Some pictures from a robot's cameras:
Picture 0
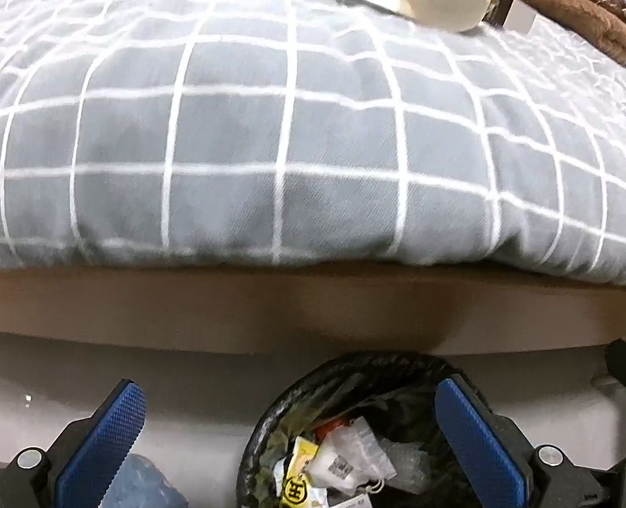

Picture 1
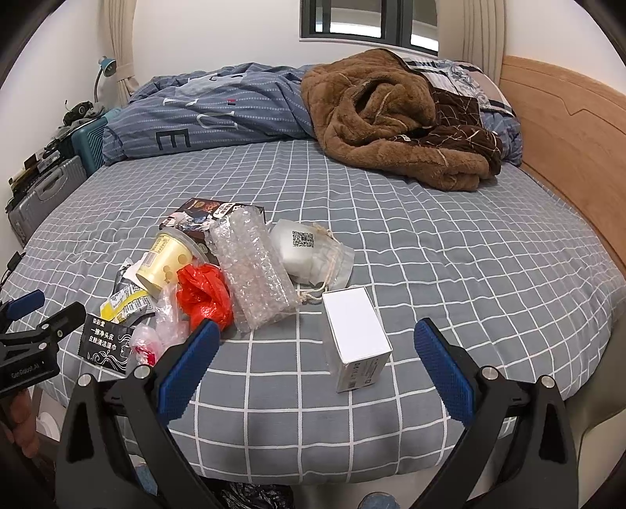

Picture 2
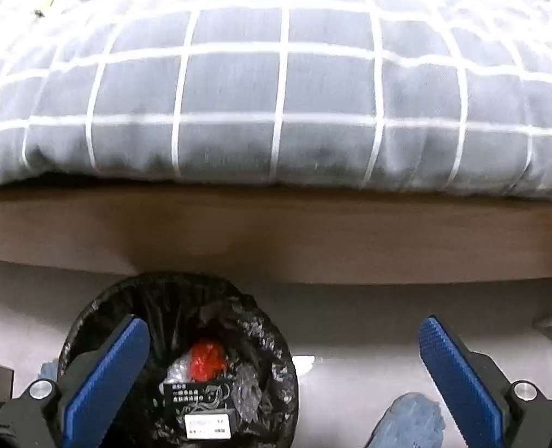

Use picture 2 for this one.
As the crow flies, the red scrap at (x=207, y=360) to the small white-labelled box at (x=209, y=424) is 0.105 m.
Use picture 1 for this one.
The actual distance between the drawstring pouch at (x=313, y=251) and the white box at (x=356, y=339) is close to 0.143 m.
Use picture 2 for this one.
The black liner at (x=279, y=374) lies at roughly 0.310 m from the camera.
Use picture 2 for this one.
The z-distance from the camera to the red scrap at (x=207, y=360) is 0.500 m.
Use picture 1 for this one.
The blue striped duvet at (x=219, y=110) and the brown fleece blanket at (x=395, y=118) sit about 0.588 m from each other.
